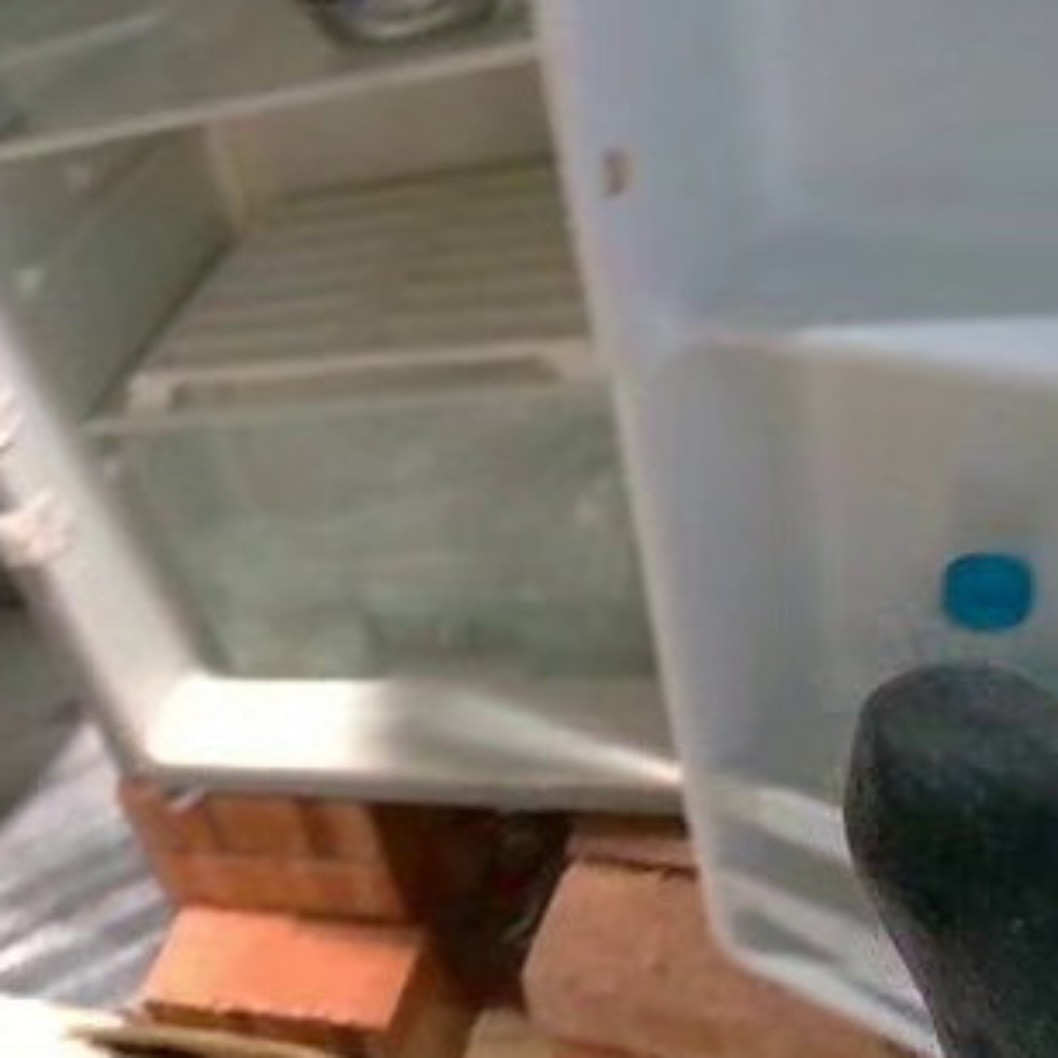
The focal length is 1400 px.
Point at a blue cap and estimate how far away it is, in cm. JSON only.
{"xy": [990, 589], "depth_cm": 50.0}
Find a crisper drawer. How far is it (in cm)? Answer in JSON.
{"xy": [388, 520], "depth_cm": 87.5}
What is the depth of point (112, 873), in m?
1.262
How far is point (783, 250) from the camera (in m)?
0.478
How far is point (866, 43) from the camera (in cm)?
43.0
